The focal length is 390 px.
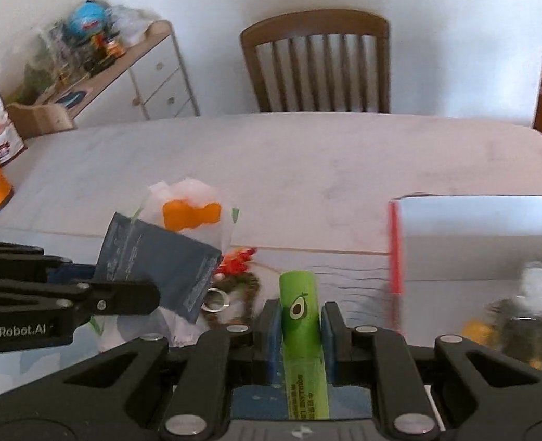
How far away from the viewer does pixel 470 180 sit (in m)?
0.46

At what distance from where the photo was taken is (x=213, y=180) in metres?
0.57

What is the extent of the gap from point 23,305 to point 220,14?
129.5 cm

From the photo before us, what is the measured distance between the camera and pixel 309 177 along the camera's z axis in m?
0.52

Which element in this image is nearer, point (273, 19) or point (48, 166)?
point (48, 166)

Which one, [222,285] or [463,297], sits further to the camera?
[222,285]

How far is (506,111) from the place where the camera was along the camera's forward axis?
3.852ft

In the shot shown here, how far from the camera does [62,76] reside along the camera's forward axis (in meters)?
1.05

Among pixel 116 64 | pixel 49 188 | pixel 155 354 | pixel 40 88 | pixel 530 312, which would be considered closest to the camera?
pixel 155 354

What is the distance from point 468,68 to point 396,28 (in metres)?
0.28

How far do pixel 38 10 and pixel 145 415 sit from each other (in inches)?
56.42

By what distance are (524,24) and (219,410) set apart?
1366 millimetres

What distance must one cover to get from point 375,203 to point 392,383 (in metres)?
0.41

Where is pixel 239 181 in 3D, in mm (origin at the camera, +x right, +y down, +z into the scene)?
(-46, -55, 551)

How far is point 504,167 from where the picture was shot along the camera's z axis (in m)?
0.46

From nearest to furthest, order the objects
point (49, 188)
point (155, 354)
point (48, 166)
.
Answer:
point (155, 354), point (49, 188), point (48, 166)

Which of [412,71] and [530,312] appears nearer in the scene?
[530,312]

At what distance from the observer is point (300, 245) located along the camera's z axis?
1.449 ft

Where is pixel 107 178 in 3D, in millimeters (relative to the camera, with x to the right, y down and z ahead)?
(-287, -72, 640)

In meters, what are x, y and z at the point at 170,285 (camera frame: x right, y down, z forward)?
(-0.056, 0.036, 0.210)

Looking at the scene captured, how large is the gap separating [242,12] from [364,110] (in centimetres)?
53.0

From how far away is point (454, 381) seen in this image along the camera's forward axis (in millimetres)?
69

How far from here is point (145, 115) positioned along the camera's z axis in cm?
116.3
